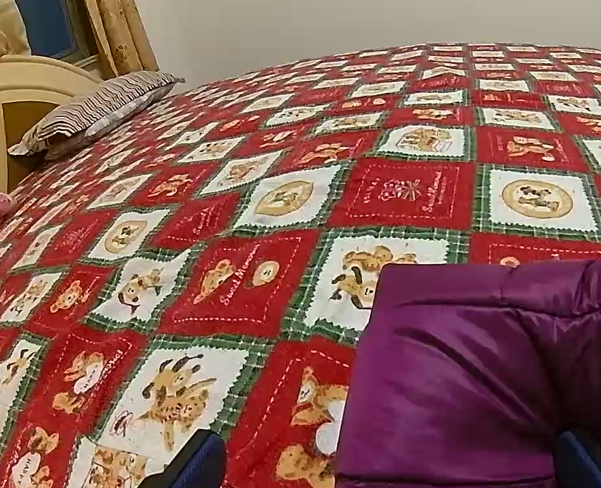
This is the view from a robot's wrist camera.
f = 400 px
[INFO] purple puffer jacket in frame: True.
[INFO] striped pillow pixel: (94,115)
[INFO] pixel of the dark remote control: No dark remote control visible.
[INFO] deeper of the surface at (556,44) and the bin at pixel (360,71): No bin in this image.
